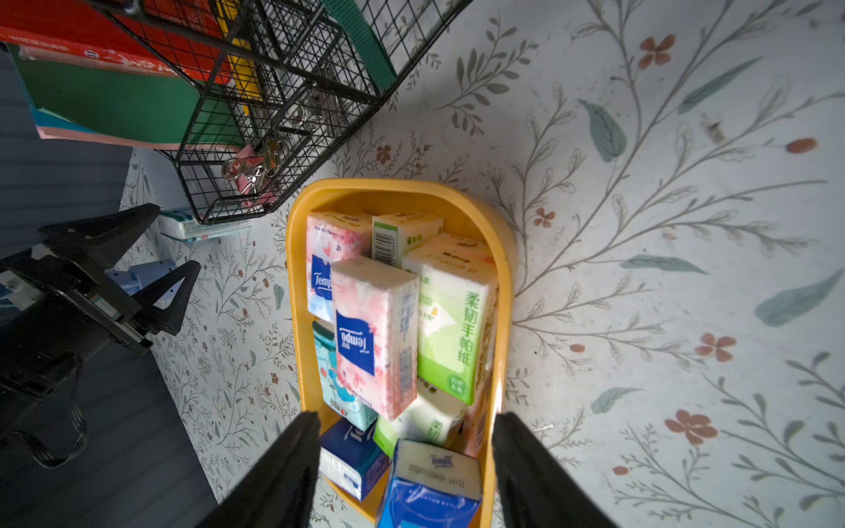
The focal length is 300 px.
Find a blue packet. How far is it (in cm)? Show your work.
Position in the image: (432, 496)
Opposite edges: (388, 482), (480, 502)
Size in the image = sqrt((480 - 388)**2 + (502 - 482)**2) = 94 px
Real size ~ 5.3 cm
Depth = focal length * real size / size in the image = 300 * 5.3 / 94 = 16.9 cm
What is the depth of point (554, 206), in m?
0.18
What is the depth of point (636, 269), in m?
0.17
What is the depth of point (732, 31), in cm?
13.1
